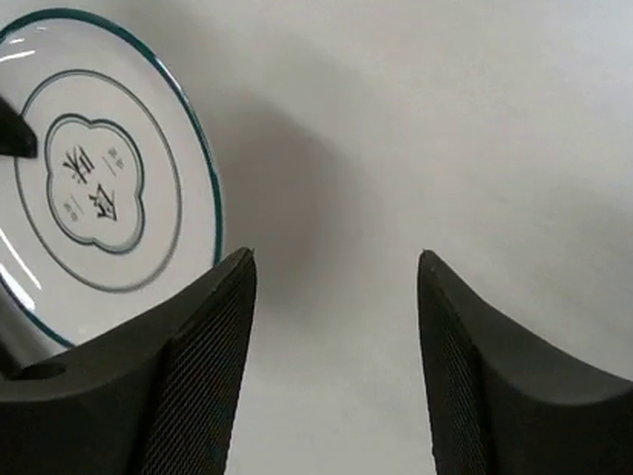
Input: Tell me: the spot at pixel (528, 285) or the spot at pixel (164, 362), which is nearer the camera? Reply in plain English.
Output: Going with the spot at pixel (164, 362).
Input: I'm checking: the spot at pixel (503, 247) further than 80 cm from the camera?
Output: No
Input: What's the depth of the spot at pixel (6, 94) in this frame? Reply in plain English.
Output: I'd say 31.9 cm.
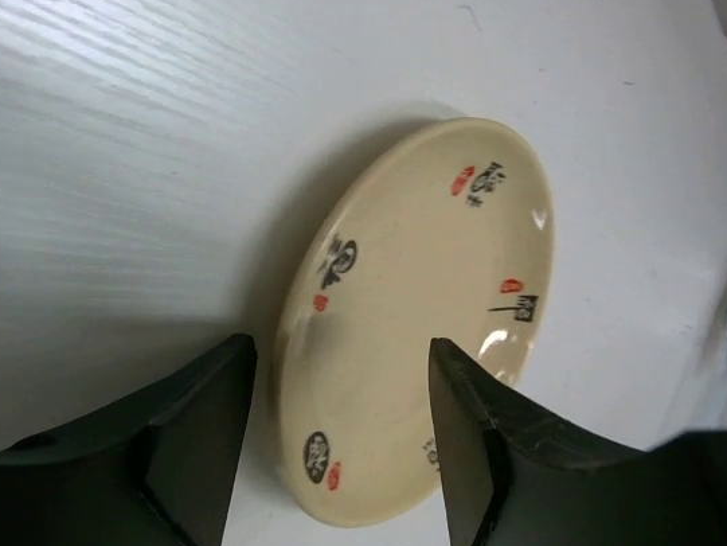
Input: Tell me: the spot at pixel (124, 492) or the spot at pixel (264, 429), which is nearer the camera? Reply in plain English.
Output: Going with the spot at pixel (124, 492).
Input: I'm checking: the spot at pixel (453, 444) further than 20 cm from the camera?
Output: No
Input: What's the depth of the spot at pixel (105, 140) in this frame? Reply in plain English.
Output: I'd say 10.8 cm.
